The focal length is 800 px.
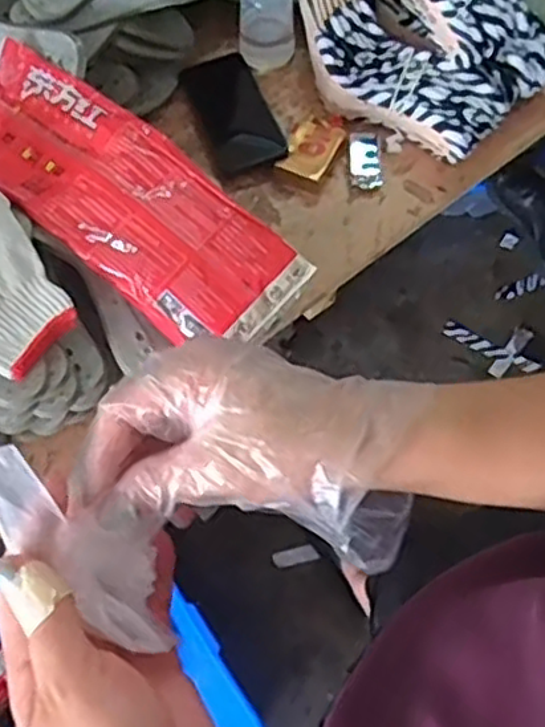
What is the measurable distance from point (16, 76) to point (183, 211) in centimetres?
23.2

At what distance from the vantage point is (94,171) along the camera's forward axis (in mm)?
716

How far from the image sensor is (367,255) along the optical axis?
32.56 inches

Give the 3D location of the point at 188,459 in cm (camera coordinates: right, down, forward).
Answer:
(-3.4, 3.9, 32.7)

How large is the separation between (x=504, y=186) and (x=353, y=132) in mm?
683

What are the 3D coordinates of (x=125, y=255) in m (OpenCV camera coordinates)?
(-0.129, -0.095, 0.695)

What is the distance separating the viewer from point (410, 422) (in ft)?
1.096

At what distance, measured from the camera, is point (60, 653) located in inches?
11.76

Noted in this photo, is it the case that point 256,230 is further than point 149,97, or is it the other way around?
point 149,97

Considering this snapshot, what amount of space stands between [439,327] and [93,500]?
1.310 meters

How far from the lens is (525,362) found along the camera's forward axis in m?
1.519

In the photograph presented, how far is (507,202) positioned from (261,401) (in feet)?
4.175

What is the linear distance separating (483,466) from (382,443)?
0.050 metres

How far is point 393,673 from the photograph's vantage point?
0.357m

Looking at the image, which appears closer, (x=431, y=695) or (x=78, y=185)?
(x=431, y=695)

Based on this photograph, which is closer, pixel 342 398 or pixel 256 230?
pixel 342 398

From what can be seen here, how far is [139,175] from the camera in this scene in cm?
71.6

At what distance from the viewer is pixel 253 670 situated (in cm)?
120.4

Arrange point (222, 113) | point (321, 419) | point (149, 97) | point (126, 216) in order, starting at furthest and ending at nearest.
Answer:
1. point (222, 113)
2. point (149, 97)
3. point (126, 216)
4. point (321, 419)

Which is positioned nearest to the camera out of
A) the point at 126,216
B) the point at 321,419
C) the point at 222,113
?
the point at 321,419

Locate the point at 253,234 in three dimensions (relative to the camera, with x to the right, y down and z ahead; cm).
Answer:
(-1.7, -11.8, 72.2)

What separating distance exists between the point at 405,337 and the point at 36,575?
4.302ft

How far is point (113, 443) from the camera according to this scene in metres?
0.334
